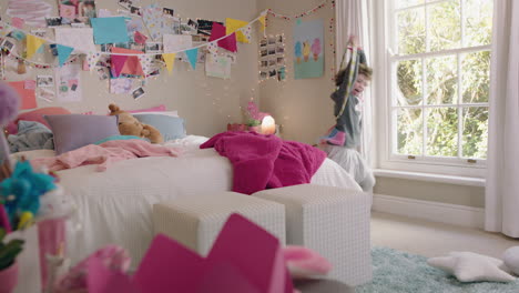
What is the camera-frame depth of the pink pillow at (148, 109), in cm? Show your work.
Edges: (128, 110), (166, 108)
True size across the view: about 33.2 cm
Size in the image = sqrt((166 - 128)^2 + (110 - 108)^2) = 38 px
Focal length: about 450 px
Distance = focal length * true size / size in the image = 450 * 33.2 / 38 = 393.2 cm
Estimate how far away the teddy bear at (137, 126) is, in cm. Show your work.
Edges: (108, 108), (163, 140)
True size across the view: about 45.1 cm
Size in the image = sqrt((163 - 108)^2 + (140 - 108)^2) = 64 px
Distance = focal length * true size / size in the image = 450 * 45.1 / 64 = 317.1 cm
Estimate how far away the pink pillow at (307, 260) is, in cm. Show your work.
Edges: (286, 263), (331, 264)
True size across the view: about 5.5 cm
Size in the image = sqrt((331 - 286)^2 + (264 - 263)^2) = 45 px
Distance = focal length * true size / size in the image = 450 * 5.5 / 45 = 55.0 cm
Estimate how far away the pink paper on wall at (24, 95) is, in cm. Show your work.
Edges: (22, 80), (23, 109)
True size across the view: about 22.0 cm
Size in the image = sqrt((23 - 22)^2 + (109 - 80)^2) = 29 px
Distance = focal length * true size / size in the image = 450 * 22.0 / 29 = 341.4 cm
